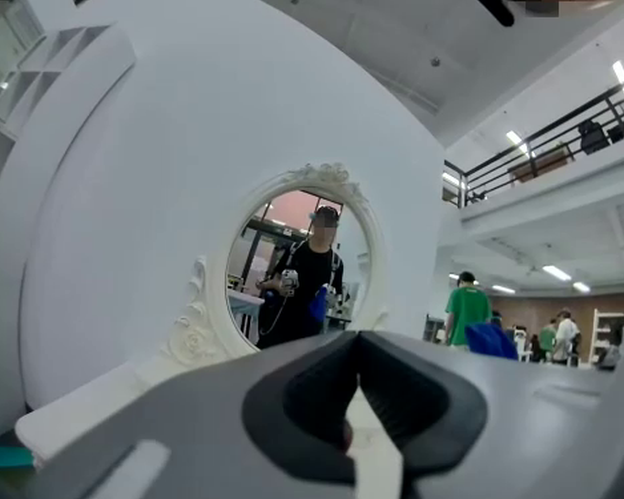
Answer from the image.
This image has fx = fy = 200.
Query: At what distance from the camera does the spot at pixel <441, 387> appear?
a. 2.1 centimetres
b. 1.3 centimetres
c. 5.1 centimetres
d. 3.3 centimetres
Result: c.
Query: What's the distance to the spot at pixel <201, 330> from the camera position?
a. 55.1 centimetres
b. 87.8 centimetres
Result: a.
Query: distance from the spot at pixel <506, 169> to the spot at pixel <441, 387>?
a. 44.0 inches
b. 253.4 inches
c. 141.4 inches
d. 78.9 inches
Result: c.
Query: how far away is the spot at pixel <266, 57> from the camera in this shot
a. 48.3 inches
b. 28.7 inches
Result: b.
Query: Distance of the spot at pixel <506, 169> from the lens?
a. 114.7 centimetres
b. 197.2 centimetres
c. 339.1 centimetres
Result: b.
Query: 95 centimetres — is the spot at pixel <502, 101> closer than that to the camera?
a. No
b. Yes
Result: a.
